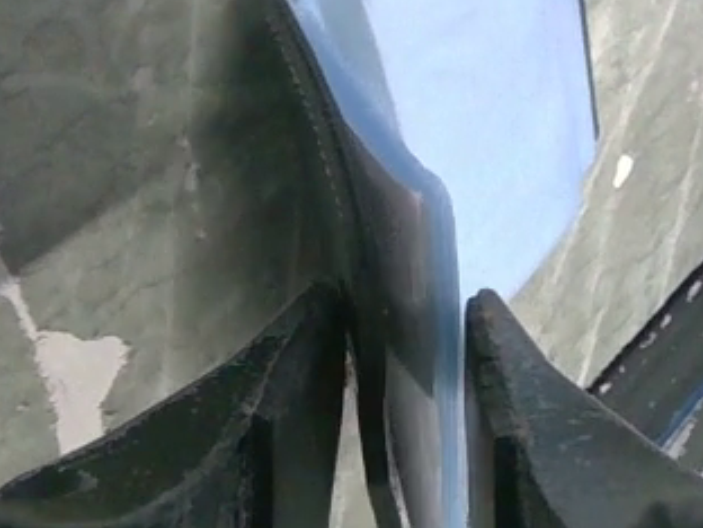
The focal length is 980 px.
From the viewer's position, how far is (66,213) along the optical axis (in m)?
0.160

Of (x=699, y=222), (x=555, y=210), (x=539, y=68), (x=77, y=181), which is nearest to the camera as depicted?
(x=77, y=181)

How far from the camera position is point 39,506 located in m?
0.073

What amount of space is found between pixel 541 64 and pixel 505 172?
2.5 cm

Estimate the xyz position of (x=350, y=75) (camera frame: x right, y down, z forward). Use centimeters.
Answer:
(0.0, -3.2, 16.5)

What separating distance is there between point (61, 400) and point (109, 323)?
1.5 centimetres

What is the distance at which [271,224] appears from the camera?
193 millimetres

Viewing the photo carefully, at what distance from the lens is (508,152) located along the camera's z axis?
0.209 meters

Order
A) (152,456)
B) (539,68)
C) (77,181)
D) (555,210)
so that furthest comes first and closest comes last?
(555,210)
(539,68)
(77,181)
(152,456)

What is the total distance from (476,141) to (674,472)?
0.127m

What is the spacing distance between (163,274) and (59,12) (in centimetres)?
5.2

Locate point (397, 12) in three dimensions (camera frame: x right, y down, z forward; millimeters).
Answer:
(8, -45, 171)

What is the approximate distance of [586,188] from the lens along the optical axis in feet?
0.909

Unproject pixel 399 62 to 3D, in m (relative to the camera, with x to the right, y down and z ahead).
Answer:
(0.009, -0.037, 0.176)

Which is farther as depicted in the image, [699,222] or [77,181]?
[699,222]

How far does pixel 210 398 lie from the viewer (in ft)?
0.329

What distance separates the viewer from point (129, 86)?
0.160m

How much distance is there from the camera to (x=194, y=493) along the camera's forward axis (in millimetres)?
75

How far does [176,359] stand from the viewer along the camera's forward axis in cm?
18.9

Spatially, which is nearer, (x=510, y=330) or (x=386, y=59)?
(x=510, y=330)

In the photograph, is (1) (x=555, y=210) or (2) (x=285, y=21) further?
(1) (x=555, y=210)

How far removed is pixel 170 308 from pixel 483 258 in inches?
2.76

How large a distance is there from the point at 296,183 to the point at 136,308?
0.130 feet
